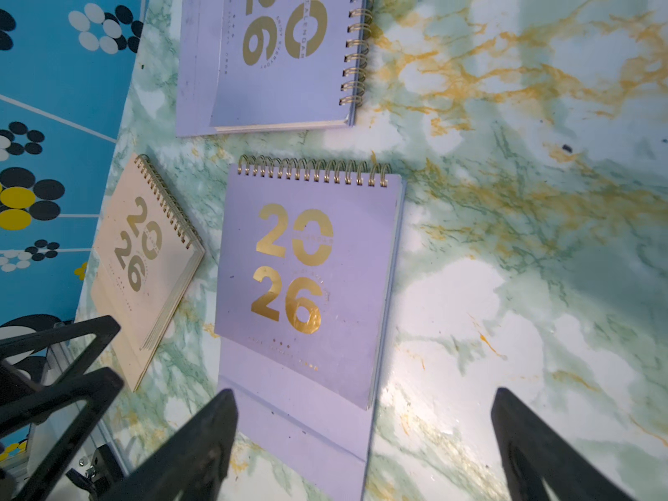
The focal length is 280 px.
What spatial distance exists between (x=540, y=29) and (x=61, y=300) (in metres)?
0.65

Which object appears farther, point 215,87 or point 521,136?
point 215,87

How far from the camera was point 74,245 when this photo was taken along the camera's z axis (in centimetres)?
44.3

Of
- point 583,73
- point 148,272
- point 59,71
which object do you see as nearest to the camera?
point 583,73

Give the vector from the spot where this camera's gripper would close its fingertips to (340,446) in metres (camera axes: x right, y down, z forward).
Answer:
(-0.003, 0.076, 0.098)

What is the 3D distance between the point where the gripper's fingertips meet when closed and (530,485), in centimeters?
5.1

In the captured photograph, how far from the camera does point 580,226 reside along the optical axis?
123 millimetres

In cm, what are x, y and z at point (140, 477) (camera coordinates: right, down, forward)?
(-4.5, 5.0, 7.1)

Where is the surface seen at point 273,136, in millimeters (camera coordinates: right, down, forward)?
(-47, -85, 226)

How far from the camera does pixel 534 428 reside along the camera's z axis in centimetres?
6.9

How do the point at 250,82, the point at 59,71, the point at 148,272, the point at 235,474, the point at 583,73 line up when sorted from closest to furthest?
the point at 583,73 → the point at 250,82 → the point at 235,474 → the point at 148,272 → the point at 59,71

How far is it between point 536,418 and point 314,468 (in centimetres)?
18.5

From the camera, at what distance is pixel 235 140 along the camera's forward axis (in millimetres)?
249

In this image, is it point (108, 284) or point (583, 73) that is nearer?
point (583, 73)

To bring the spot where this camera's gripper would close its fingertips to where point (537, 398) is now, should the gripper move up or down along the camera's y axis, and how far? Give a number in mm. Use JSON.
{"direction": "down", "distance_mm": 20}

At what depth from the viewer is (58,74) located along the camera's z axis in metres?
0.34

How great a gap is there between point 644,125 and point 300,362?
22.6 centimetres

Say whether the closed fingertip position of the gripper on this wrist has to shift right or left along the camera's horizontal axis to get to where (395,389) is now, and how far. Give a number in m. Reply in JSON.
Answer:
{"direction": "right", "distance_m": 0.030}

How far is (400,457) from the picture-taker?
17.3cm

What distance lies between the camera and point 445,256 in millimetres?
156

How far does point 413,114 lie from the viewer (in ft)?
0.54

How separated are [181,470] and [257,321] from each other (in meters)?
0.15

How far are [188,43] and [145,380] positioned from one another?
1.104ft

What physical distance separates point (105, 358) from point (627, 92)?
0.55 metres

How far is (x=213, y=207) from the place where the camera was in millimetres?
266

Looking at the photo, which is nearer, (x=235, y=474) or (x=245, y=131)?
(x=245, y=131)

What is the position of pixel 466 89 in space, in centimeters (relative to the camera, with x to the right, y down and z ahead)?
(7.4, -8.3, 14.8)
